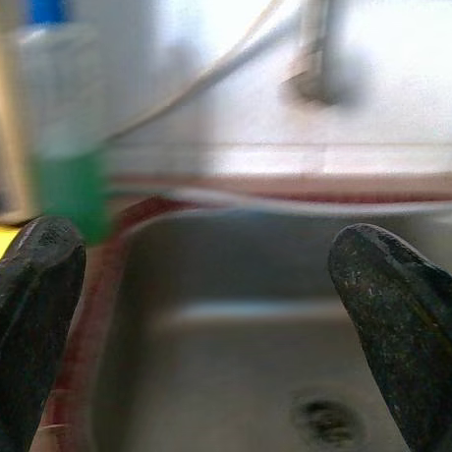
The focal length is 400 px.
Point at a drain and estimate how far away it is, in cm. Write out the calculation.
Location: (326, 423)
Edge pixels: (295, 422), (362, 427)
Apparent size = √((362 − 295)² + (427 − 422)²) = 67 px
Actual size ≈ 6.2 cm
Depth = focal length × actual size / apparent size = 400 × 6.2 / 67 = 37.0 cm
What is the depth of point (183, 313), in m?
0.460
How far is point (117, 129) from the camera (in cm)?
48.0
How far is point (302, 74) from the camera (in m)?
0.454
